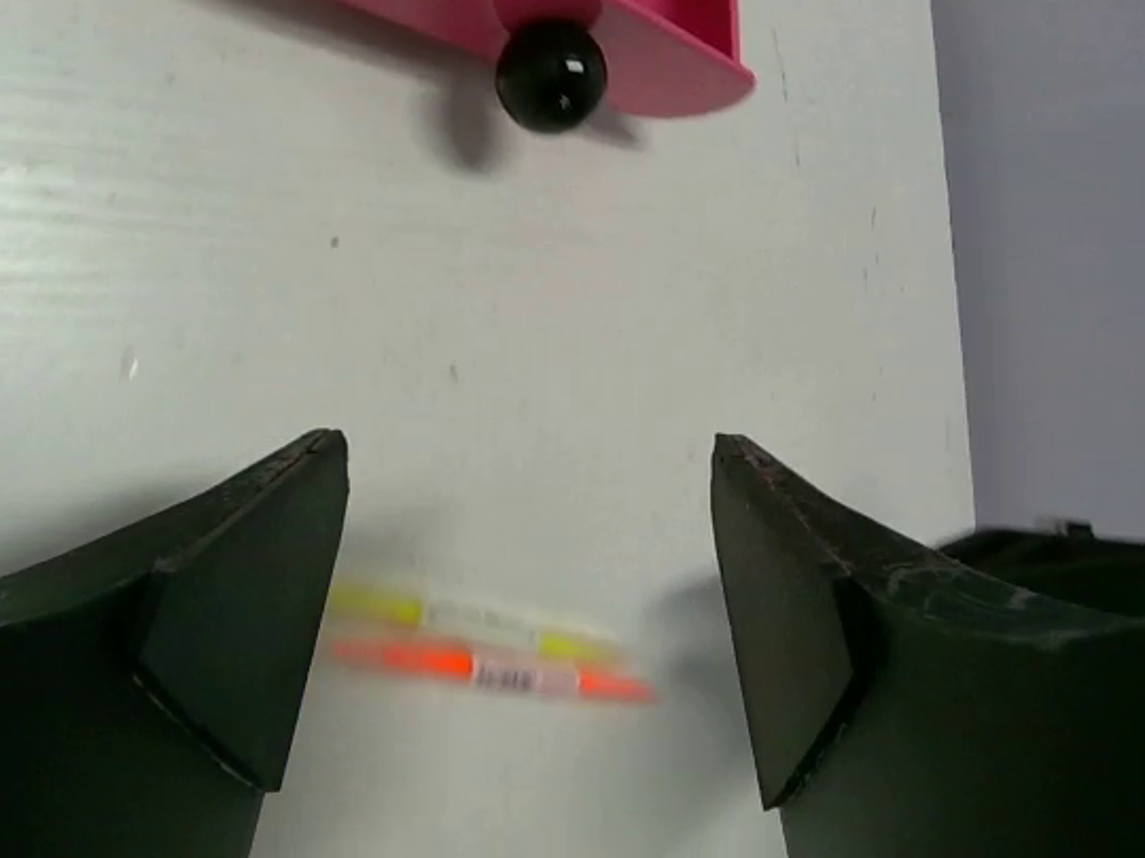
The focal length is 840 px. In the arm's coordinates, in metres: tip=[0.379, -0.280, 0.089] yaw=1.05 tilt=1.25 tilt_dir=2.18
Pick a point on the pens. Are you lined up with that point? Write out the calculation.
Pens: pixel (486, 626)
Going straight down, the gripper lands at: (282, 457)
Error right in the picture ≈ 0.069 m
Error up in the picture ≈ -0.047 m
Picture right, in the arm's axes = (cos(yaw), sin(yaw)) = (cos(1.05), sin(1.05)) = (0.498, 0.867)
Picture up, in the arm's axes = (-sin(yaw), cos(yaw)) = (-0.867, 0.498)
Move = error right × picture right + error up × picture up = 0.069 × (0.498, 0.867) + (-0.047) × (-0.867, 0.498) = (0.075, 0.036) m
New position = tip + move = (0.379, -0.280) + (0.075, 0.036) = (0.454, -0.244) m
Distance to move = √(0.075² + 0.036²) = 0.083 m
Lined up (within 0.02 m)? 0.083 ≥ 0.02, so no
